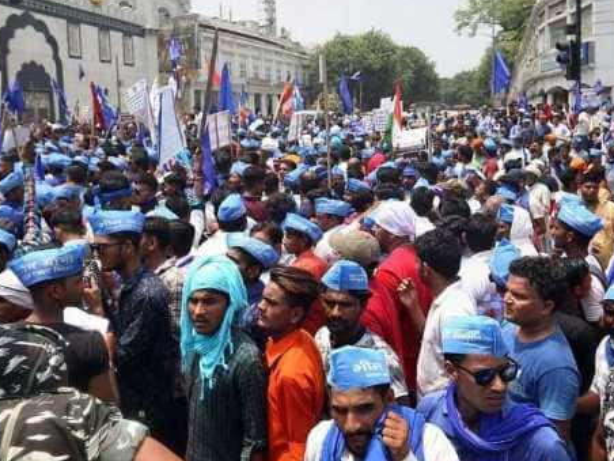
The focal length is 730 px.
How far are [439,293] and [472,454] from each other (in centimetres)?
161

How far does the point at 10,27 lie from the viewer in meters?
36.5

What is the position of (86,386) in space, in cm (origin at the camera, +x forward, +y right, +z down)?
(293, -87, 62)

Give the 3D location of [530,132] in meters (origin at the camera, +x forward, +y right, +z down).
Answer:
(17.55, 5.47, -2.40)

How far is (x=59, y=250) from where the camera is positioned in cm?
335

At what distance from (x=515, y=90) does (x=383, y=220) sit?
4327 centimetres

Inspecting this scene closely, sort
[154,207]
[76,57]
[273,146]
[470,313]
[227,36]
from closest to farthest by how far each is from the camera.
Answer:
[470,313] → [154,207] → [273,146] → [76,57] → [227,36]

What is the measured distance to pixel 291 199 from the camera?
6871 mm

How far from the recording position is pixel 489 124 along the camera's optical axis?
23.4 m

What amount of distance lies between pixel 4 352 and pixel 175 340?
171 cm

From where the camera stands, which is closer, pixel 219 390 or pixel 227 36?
pixel 219 390

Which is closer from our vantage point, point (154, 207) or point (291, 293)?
point (291, 293)

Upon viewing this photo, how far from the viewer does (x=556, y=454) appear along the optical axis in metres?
2.38

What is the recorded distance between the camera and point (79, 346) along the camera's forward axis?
2936 mm

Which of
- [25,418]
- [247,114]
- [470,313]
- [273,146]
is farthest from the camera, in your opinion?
[247,114]

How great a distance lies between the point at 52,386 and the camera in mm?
2356

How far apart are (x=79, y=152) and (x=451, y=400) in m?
12.4

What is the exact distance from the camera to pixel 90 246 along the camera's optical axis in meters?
4.97

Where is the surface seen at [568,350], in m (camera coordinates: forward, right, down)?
(3.05, 1.12, 0.51)

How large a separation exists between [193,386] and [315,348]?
0.56m

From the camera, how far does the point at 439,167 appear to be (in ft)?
34.7

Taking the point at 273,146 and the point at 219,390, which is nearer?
the point at 219,390

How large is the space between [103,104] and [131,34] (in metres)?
31.7
